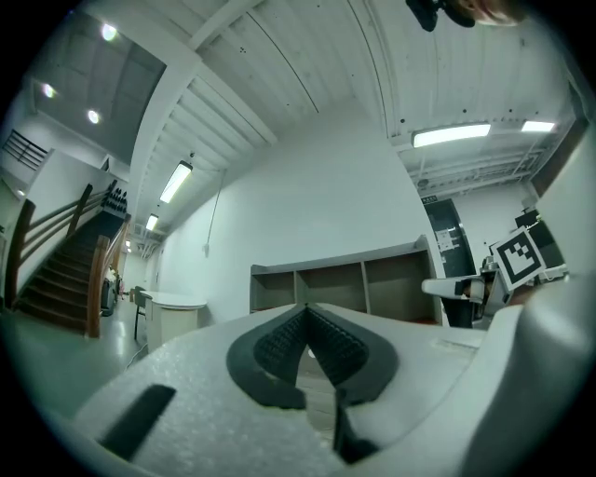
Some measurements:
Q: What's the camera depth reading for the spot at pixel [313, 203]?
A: 2.8 feet
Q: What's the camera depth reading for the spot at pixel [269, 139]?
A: 4.2 feet
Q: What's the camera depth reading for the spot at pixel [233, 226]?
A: 4.1 feet
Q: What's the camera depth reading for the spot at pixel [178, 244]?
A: 7.0 feet
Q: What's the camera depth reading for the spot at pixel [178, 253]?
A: 6.6 feet
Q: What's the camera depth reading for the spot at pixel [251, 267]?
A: 2.5 feet
